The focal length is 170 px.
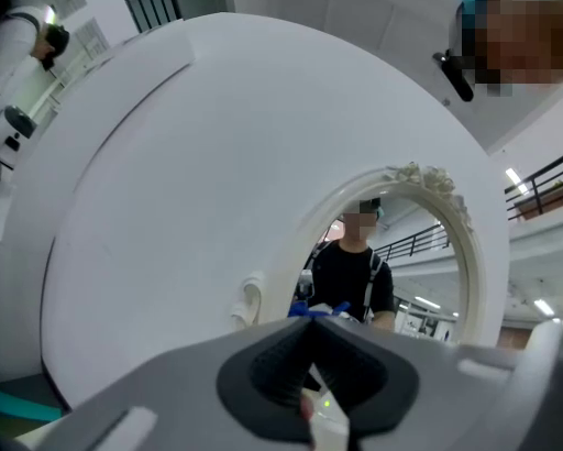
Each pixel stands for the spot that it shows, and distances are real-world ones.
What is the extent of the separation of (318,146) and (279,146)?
9.8 cm

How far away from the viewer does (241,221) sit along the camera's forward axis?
1.123 feet

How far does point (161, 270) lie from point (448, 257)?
354.0 cm

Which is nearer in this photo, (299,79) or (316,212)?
(316,212)

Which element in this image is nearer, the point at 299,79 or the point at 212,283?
the point at 212,283

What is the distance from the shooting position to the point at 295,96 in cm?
48.2

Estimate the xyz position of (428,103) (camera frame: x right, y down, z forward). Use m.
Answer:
(0.662, -0.596, 0.498)

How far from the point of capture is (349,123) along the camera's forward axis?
0.43 meters

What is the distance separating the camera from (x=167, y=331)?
11.41 inches

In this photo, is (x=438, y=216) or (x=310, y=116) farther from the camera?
(x=310, y=116)

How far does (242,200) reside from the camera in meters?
0.36

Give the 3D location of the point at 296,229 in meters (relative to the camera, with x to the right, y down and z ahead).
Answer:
(0.027, 0.007, 0.308)

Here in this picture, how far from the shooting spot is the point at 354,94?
489 mm

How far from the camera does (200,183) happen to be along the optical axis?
0.39 m

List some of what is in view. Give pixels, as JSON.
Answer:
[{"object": "mirror", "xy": [393, 271]}]

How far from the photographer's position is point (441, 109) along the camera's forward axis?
49.4 cm

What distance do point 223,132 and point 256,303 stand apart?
1.478 ft

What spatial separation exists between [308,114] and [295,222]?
13.83 inches
